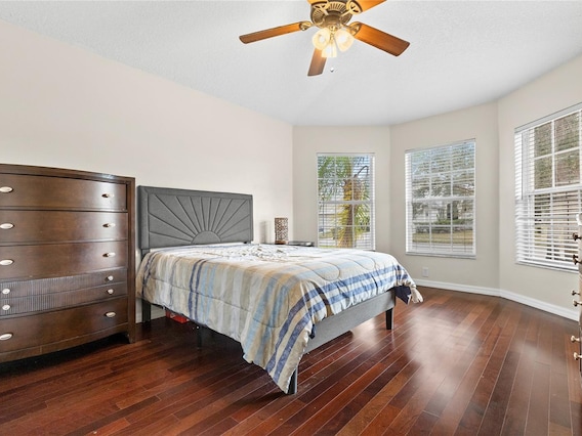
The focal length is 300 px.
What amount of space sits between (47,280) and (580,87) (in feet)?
16.4

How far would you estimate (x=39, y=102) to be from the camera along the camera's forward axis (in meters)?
2.55

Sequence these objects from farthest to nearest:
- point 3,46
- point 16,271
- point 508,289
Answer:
point 508,289 > point 3,46 > point 16,271

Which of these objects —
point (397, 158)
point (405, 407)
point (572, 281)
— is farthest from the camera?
point (397, 158)

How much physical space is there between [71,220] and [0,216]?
38 centimetres

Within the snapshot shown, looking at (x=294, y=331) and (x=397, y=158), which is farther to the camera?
(x=397, y=158)

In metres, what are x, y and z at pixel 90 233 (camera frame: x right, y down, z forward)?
(-1.54, 0.12, 2.30)

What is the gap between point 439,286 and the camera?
15.1 ft

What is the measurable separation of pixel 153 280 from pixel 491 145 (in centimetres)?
456

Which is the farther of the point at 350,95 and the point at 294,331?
the point at 350,95

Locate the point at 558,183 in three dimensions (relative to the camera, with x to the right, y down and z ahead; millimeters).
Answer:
(2968, -380, 3347)

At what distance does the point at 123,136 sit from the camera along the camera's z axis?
306cm

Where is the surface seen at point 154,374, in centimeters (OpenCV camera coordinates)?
(-93, 106, 203)

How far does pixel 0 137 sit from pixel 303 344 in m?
2.82

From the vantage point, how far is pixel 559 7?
7.46 ft

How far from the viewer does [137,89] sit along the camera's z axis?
317 cm

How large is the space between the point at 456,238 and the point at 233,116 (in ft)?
12.2

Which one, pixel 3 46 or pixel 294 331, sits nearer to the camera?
pixel 294 331

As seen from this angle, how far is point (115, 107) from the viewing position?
3.01m

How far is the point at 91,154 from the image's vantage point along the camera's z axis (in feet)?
9.36

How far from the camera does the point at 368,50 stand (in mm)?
2822

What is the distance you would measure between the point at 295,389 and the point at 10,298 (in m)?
1.93

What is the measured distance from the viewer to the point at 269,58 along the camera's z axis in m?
2.96
